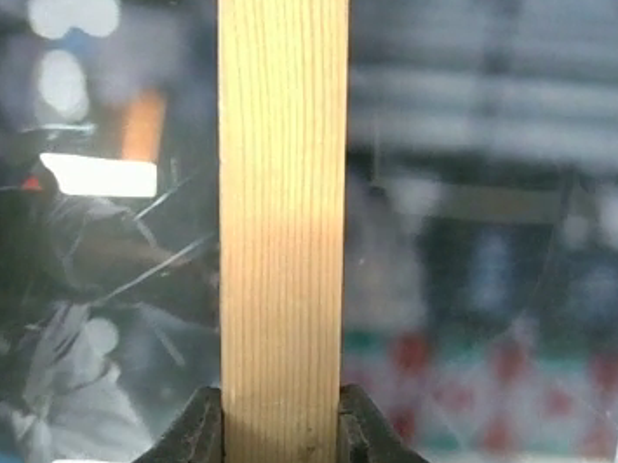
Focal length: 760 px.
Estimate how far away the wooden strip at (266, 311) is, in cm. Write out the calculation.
True size ~ 2.0 cm
Endpoints: (221, 311), (340, 311)
Size in pixels = 340 - 221 = 119 px
Distance from the camera = focal length * true size / size in pixels = 760 * 2.0 / 119 = 12.8 cm
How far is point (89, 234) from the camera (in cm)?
15.7
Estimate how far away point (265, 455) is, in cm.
13.4
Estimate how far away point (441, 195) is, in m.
0.15
